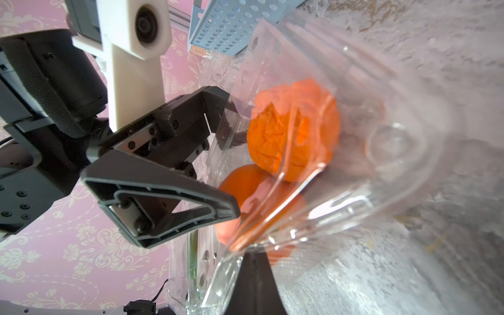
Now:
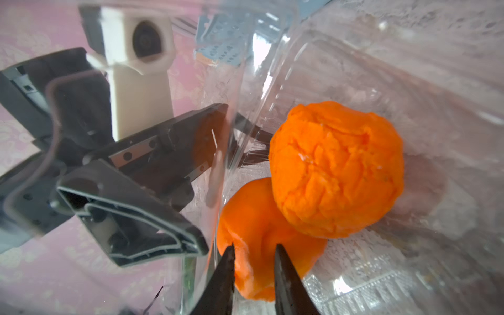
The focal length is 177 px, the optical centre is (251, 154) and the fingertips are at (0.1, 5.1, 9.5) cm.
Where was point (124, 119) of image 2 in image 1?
[122, 107]
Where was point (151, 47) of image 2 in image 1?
[150, 32]
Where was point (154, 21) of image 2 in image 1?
[154, 5]
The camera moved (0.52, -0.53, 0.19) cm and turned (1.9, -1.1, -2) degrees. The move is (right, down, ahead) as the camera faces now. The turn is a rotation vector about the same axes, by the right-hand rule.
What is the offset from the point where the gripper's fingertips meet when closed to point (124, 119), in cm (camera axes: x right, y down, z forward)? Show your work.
Same point in image 1: (122, 107)
Lens distortion: small
Without the rotation = (122, 107) rotated by (-1.9, 1.1, 2) degrees = (130, 110)
Parallax in y = 110 - 119 = -9 px, too small to triangulate
Depth by eye ≈ 12.8 cm
Right of the camera = (x - centre x) * depth / focal length = (124 - 251) * 12.8 / 177 = -9.2 cm
Down from the camera = (y - centre y) * depth / focal length = (119 - 154) * 12.8 / 177 = -2.5 cm
From the fingertips = (right, down, depth) - fingertips = (-9.2, -2.5, 12.8) - (0.1, 5.1, 9.5) = (-9.3, -7.6, 3.3) cm
Would the fingertips close on that exact spot? no
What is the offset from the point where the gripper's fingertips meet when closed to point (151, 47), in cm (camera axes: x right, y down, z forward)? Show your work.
Same point in image 1: (150, 32)
Lens distortion: small, but non-square pixels can throw off triangulation
Depth by eye ≈ 11.2 cm
Right of the camera ≈ -6.3 cm
Down from the camera ≈ -6.3 cm
From the fingertips = (right, down, depth) - fingertips = (-6.3, -6.3, 11.2) - (0.1, 5.1, 9.5) = (-6.4, -11.4, 1.7) cm
Would the fingertips close on that exact spot? no
